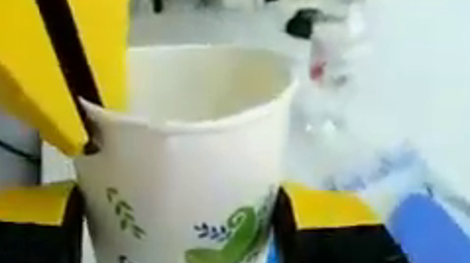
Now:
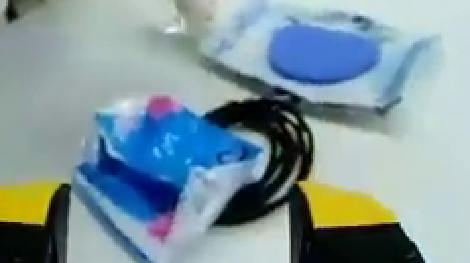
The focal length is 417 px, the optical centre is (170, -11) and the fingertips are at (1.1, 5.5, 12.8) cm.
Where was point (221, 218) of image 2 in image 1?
out of view
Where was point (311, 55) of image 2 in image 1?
[425, 243]
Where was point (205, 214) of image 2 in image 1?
out of view
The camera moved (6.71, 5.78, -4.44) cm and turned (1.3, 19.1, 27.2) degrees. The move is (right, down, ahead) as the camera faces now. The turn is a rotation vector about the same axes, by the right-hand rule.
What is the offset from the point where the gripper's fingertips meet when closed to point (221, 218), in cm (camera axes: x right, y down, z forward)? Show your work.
Match in image 1: out of view, so can't triangulate
Estimated depth ≈ 24.3 cm
Right of the camera ≈ 3.3 cm
Down from the camera ≈ 15.1 cm
From the fingertips = (right, down, depth) - fingertips = (3.3, 15.1, 24.3) - (1.1, 5.5, 12.8) = (2.2, 9.6, 11.5) cm
Between the fingers? no
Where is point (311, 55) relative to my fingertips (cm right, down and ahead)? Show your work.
Match in image 1: (425, 243)
Lens distortion: too large to triangulate
Estimated depth ≈ 35.5 cm
Right of the camera ≈ 12.6 cm
Down from the camera ≈ 5.9 cm
From the fingertips = (right, down, depth) - fingertips = (12.6, 5.9, 35.5) - (1.1, 5.5, 12.8) = (11.5, 0.4, 22.7) cm
Between the fingers? no
